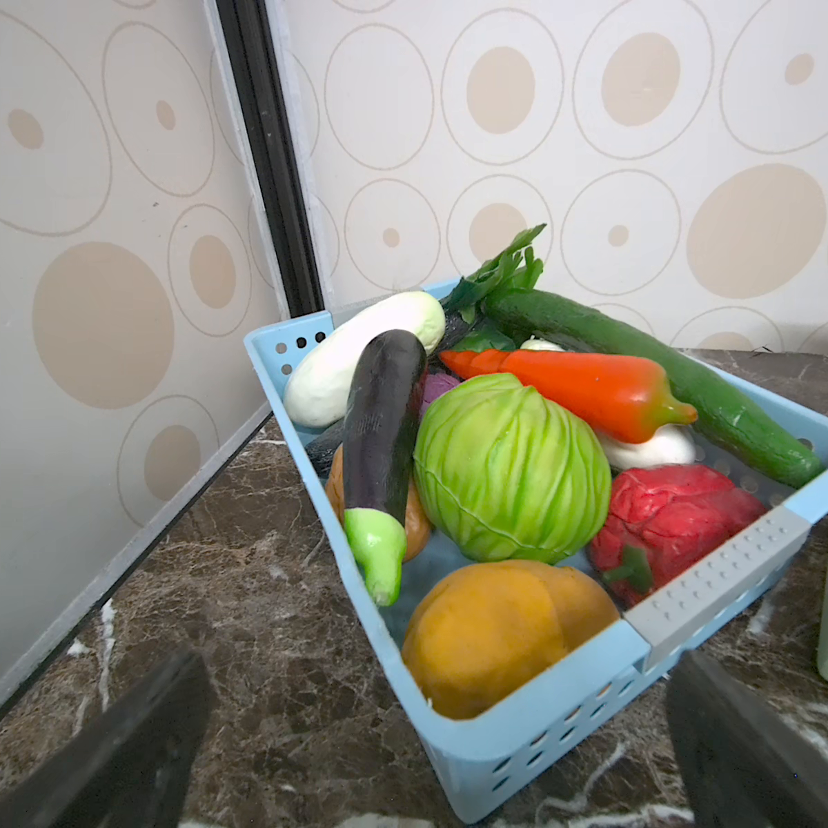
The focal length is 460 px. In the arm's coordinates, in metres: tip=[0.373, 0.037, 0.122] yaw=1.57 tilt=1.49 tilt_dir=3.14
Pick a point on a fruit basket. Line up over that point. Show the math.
Fruit basket: at (490, 751)
Going straight down, the gripper lands at: (441, 767)
Offset right in the image ≈ 0.013 m
Offset up in the image ≈ 0.002 m
Image right, in the arm's axes = (cos(yaw), sin(yaw)) = (cos(1.57), sin(1.57)) = (0.001, 1.000)
Image up, in the arm's axes = (-sin(yaw), cos(yaw)) = (-1.000, 0.001)
Move = offset right × image right + offset up × image up = 0.013 × (0.001, 1.000) + 0.002 × (-1.000, 0.001) = (-0.002, 0.013) m
Goal = tip + move = (0.373, 0.037) + (-0.002, 0.013) = (0.371, 0.050) m
Distance to move = √((-0.002)² + 0.013²) = 0.013 m
Already lined up (within 0.02 m)? 0.013 < 0.02, so yes
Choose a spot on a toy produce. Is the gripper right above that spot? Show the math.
Toy produce: at (679, 510)
Going straight down, the gripper lands at: (441, 767)
Offset right in the image ≈ 0.104 m
Offset up in the image ≈ 0.094 m
Image right, in the arm's axes = (cos(yaw), sin(yaw)) = (cos(1.57), sin(1.57)) = (0.001, 1.000)
Image up, in the arm's axes = (-sin(yaw), cos(yaw)) = (-1.000, 0.001)
Move = offset right × image right + offset up × image up = 0.104 × (0.001, 1.000) + 0.094 × (-1.000, 0.001) = (-0.094, 0.104) m
Goal = tip + move = (0.373, 0.037) + (-0.094, 0.104) = (0.279, 0.141) m
Distance to move = √((-0.094)² + 0.104²) = 0.140 m
Lined up (within 0.02 m)? 0.140 ≥ 0.02, so no
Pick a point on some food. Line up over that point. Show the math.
Food: at (513, 478)
Going straight down, the gripper lands at: (441, 767)
Offset right in the image ≈ 0.033 m
Offset up in the image ≈ 0.095 m
Image right, in the arm's axes = (cos(yaw), sin(yaw)) = (cos(1.57), sin(1.57)) = (0.001, 1.000)
Image up, in the arm's axes = (-sin(yaw), cos(yaw)) = (-1.000, 0.001)
Move = offset right × image right + offset up × image up = 0.033 × (0.001, 1.000) + 0.095 × (-1.000, 0.001) = (-0.095, 0.033) m
Goal = tip + move = (0.373, 0.037) + (-0.095, 0.033) = (0.278, 0.070) m
Distance to move = √((-0.095)² + 0.033²) = 0.101 m
Already lined up (within 0.02 m)? 0.101 ≥ 0.02, so no
